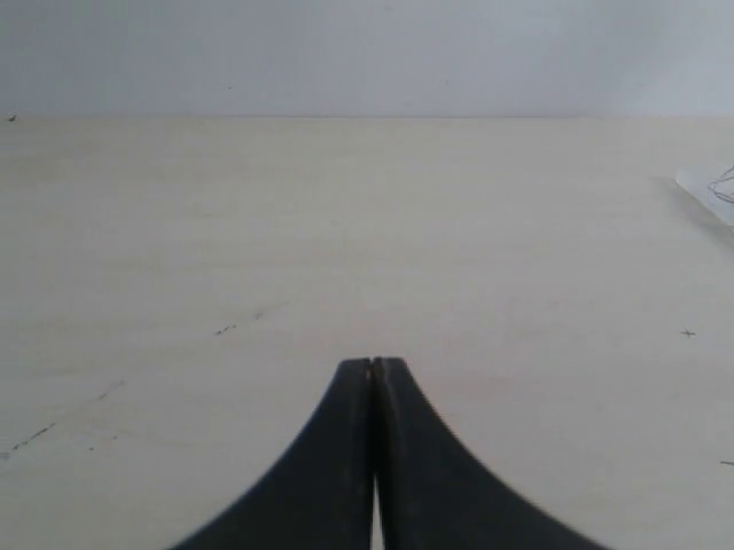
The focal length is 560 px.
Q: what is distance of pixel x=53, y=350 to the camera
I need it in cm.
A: 35.3 centimeters
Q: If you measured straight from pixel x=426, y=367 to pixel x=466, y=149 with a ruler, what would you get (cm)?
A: 33.5 centimeters
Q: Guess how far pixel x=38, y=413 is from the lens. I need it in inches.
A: 12.4 inches
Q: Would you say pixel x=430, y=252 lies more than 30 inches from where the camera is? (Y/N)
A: N
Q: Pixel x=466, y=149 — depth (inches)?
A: 24.6 inches
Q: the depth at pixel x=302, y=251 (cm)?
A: 45.0 centimeters
